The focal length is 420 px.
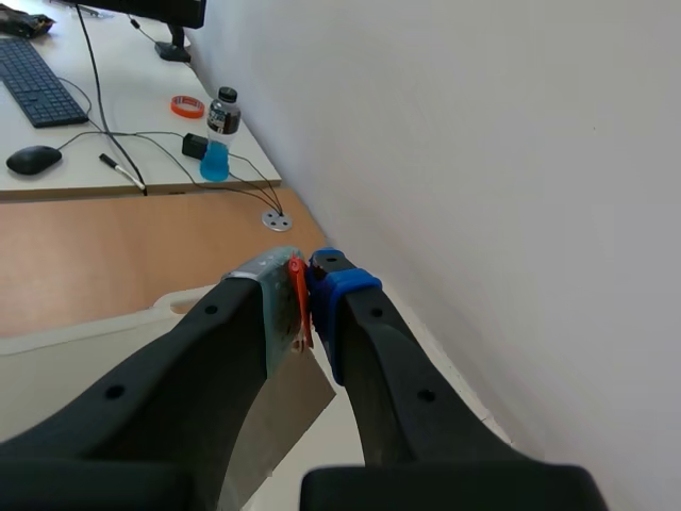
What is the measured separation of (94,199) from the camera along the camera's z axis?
0.85m

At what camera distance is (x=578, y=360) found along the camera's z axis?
22.69 inches

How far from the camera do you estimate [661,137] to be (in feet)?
1.52

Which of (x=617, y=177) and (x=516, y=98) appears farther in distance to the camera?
(x=516, y=98)

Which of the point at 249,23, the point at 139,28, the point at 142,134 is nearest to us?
the point at 142,134

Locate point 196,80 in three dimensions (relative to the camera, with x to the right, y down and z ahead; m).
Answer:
(-0.486, -0.559, 1.338)

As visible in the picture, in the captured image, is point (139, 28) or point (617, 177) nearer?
point (617, 177)

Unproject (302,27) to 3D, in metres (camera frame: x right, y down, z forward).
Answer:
(-0.102, -0.528, 0.966)

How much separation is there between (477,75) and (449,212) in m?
0.22

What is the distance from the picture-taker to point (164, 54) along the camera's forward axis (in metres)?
1.36

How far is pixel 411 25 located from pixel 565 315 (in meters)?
0.54

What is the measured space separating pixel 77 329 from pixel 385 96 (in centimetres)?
63.3

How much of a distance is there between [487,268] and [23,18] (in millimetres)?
1415

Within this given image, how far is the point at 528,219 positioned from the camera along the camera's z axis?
606 mm

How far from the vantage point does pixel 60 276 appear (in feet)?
2.30

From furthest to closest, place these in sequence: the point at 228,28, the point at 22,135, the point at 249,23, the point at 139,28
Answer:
the point at 139,28 → the point at 228,28 → the point at 249,23 → the point at 22,135

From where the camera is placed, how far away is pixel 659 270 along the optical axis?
19.06 inches

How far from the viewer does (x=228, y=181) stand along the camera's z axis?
1033 mm

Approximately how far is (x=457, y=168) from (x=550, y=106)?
0.17m

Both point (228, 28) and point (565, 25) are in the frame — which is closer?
point (565, 25)

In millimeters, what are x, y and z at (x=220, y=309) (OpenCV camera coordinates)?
(-27, 12, 89)

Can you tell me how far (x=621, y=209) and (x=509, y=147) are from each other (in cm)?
17.7

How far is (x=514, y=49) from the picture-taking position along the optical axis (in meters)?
0.58
